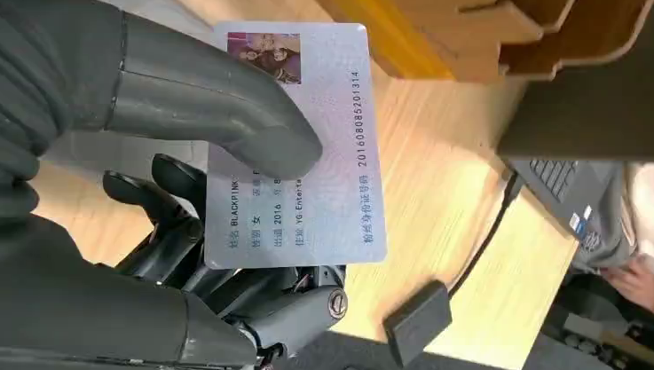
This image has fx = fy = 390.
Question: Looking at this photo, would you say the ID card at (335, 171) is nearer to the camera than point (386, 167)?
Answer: Yes

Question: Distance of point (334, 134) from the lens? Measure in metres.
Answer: About 0.133 m

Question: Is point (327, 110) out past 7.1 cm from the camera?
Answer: Yes

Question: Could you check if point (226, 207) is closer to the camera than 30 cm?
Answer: Yes

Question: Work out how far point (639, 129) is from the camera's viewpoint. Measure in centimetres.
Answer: About 28.7 cm

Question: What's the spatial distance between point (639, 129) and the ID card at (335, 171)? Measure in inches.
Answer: About 11.0 in

